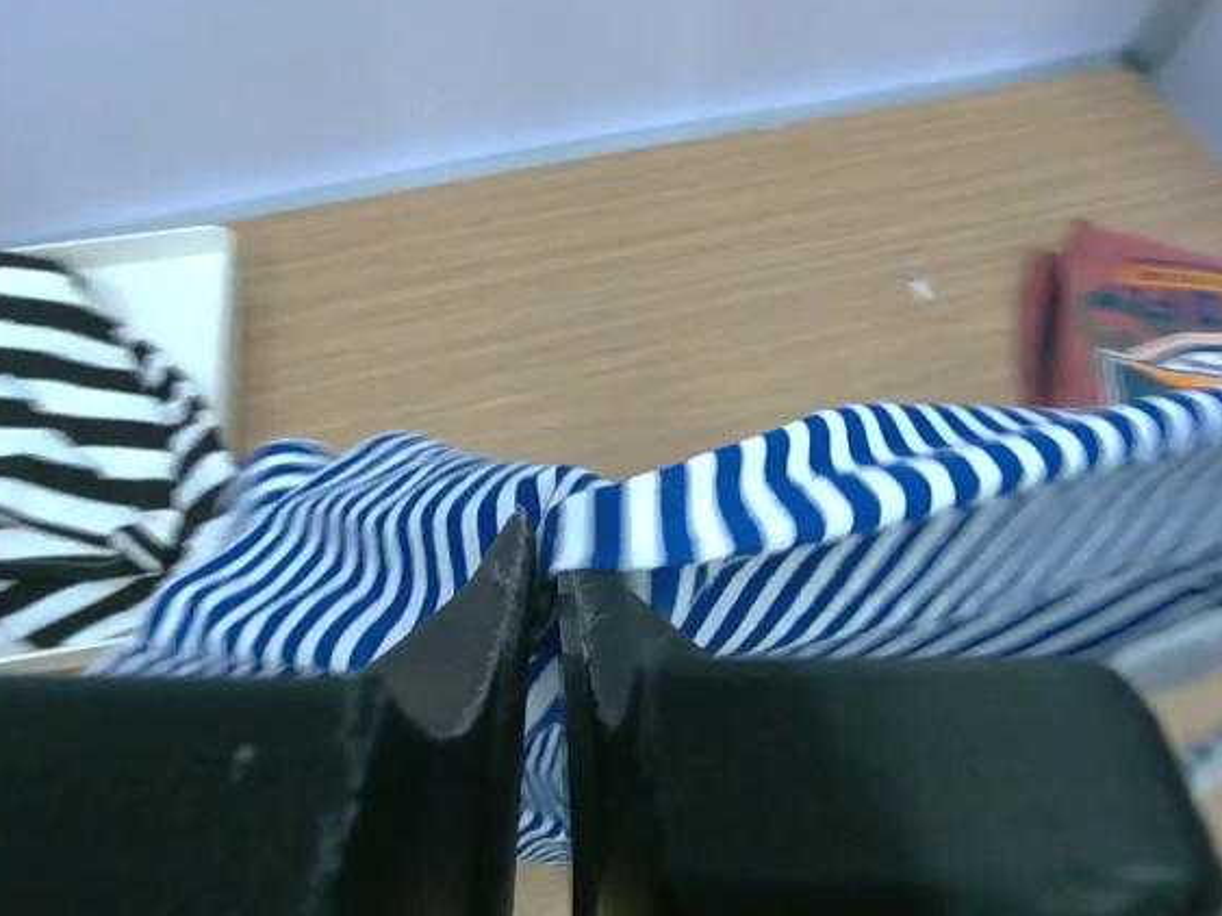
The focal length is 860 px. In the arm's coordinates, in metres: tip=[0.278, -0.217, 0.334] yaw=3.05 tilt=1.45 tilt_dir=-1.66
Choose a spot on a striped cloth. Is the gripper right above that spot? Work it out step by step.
Striped cloth: at (77, 461)
Going straight down, the gripper lands at: (560, 826)
Error right in the picture ~ -0.279 m
Error up in the picture ~ 0.189 m
Picture right, in the arm's axes = (cos(yaw), sin(yaw)) = (cos(3.05), sin(3.05)) = (-0.996, 0.091)
Picture up, in the arm's axes = (-sin(yaw), cos(yaw)) = (-0.091, -0.996)
Move = error right * picture right + error up * picture up = -0.279 * (-0.996, 0.091) + 0.189 * (-0.091, -0.996) = (0.261, -0.214) m
Target = tip + move = (0.278, -0.217) + (0.261, -0.214) = (0.539, -0.431) m
Length of the move = sqrt(0.261**2 + (-0.214)**2) = 0.338 m
Lined up (within 0.02 m)? 0.338 >= 0.02, so no
